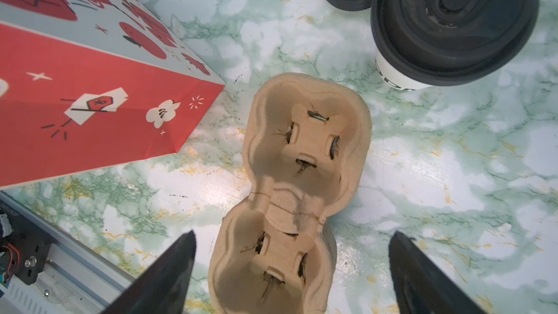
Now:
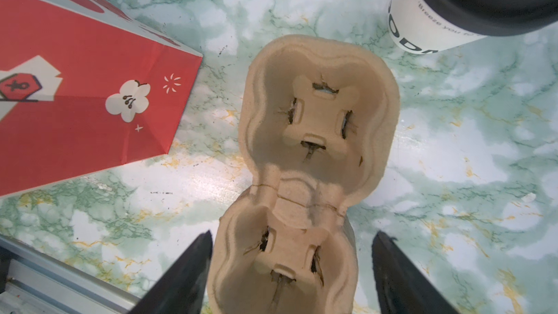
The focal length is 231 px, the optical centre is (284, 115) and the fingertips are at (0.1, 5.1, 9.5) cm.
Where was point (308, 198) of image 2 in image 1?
[294, 206]
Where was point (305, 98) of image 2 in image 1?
[301, 123]
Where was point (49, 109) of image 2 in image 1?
[112, 117]
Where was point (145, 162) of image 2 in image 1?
[167, 168]
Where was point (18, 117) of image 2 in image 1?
[93, 121]
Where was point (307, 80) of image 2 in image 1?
[303, 108]
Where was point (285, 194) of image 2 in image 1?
[276, 202]
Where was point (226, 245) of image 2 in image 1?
[226, 241]
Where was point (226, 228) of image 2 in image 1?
[227, 227]
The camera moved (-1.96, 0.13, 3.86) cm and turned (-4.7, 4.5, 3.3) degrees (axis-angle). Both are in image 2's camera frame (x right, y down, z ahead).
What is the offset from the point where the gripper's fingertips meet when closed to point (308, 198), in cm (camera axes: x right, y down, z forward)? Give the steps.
In image 1: (294, 206)
Lens distortion: small
With the camera's turn undone = (294, 206) rotated by (4.7, -4.5, -3.3) degrees = (280, 184)
Parallax in x = 280 - 308 = -28 px
Pixels from centre = 280 - 284 = -4 px
Depth = (focal length * move right - pixels from centre * move ahead) / parallax = (231 * (-1.96) - (-4) * 3.86) / (-28) = (-452.76 - (-15.44)) / (-28) = -437.32 / (-28) = 15.6 cm
Right of the camera ~ 1.6 cm
Down from the camera ~ 5.2 cm
From the fingertips = (right, down, depth) - fingertips = (1.6, 5.2, 15.6) - (0.1, 5.1, 9.5) = (1.5, 0.1, 6.1) cm
Between the fingers? no
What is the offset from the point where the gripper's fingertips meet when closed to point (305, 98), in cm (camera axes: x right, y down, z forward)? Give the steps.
In image 1: (301, 123)
Lens distortion: small
With the camera's turn undone = (301, 123) rotated by (4.7, -4.5, -3.3) degrees = (283, 104)
Parallax in x = 283 - 305 = -22 px
Pixels from centre = 283 - 284 = -1 px
Depth = (focal length * move right - pixels from centre * move ahead) / parallax = (231 * (-1.96) - (-1) * 3.86) / (-22) = (-452.76 - (-3.86)) / (-22) = -448.9 / (-22) = 20.4 cm
Right of the camera = (x - centre x) * depth / focal length = (305 - 284) * 20.4 / 231 = 1.9 cm
Down from the camera = (y - centre y) * depth / focal length = (98 - 115) * 20.4 / 231 = -1.5 cm
From the fingertips = (right, down, depth) - fingertips = (1.9, -1.5, 20.4) - (0.1, 5.1, 9.5) = (1.8, -6.6, 10.9) cm
Between the fingers? no
